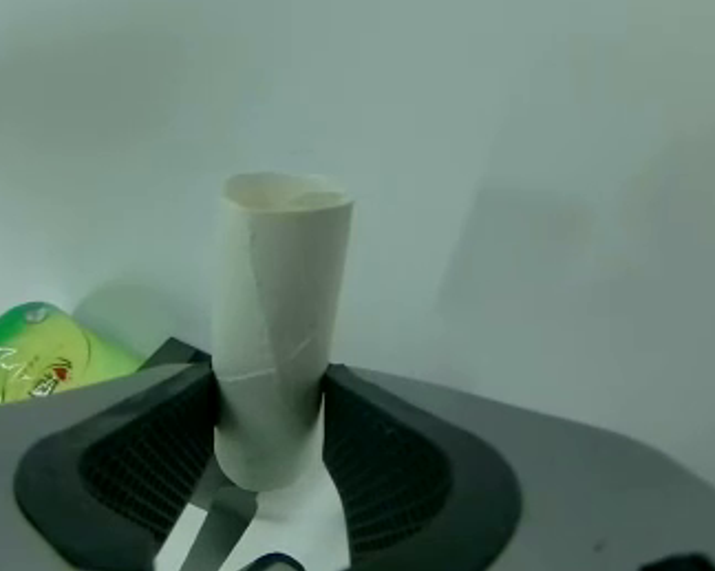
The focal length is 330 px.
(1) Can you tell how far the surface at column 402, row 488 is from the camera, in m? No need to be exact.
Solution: ~0.09 metres
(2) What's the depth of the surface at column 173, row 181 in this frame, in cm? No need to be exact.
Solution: ~16 centimetres
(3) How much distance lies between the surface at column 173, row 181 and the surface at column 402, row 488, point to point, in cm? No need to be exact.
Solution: ~17 centimetres
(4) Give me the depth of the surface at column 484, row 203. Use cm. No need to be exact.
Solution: ~17 centimetres
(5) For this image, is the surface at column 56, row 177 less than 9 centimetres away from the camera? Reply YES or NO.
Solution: NO
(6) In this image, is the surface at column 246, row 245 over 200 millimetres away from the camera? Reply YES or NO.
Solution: NO
